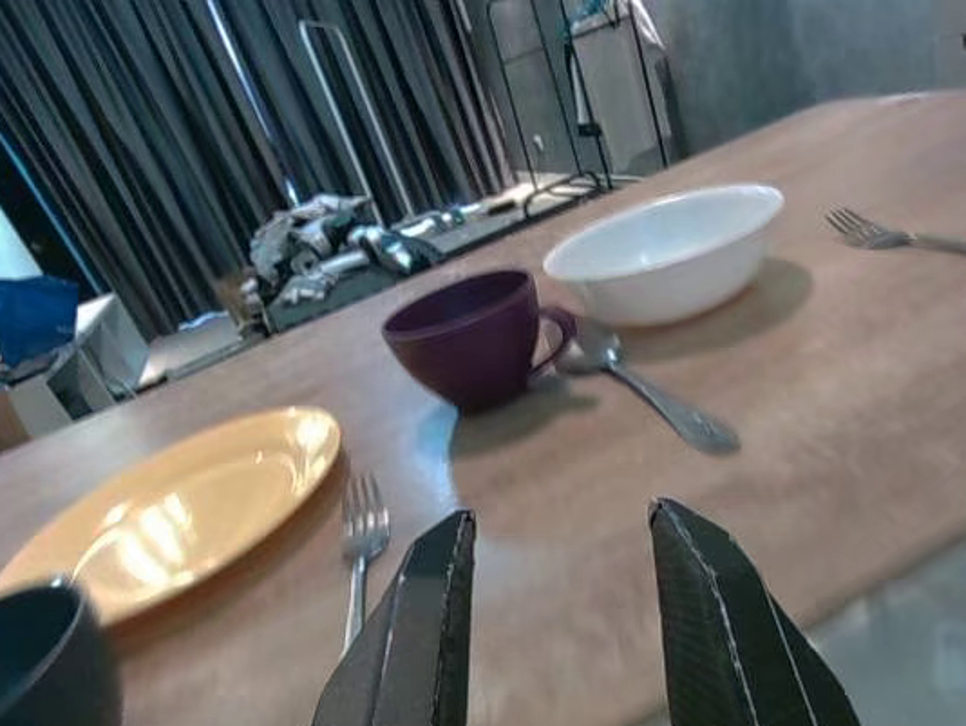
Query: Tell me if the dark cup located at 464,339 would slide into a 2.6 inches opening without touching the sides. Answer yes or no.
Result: No.
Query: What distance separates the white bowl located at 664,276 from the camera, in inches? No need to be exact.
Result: Maybe 17 inches.
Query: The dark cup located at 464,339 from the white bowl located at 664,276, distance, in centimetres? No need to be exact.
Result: 12 centimetres
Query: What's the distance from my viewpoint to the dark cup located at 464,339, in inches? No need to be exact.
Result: Somewhere near 16 inches.
